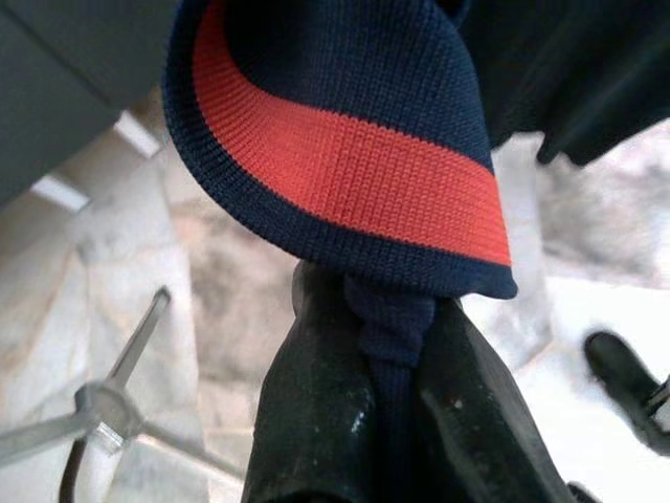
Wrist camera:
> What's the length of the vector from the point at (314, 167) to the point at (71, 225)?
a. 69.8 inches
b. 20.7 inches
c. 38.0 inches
c
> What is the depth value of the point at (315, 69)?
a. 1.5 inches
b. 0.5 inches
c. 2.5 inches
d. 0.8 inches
c
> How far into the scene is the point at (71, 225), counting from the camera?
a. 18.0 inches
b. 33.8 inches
b
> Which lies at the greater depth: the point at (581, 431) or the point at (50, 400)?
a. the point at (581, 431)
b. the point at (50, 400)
b
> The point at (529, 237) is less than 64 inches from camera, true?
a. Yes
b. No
a
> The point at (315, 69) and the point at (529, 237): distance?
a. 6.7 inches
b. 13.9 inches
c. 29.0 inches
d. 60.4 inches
c
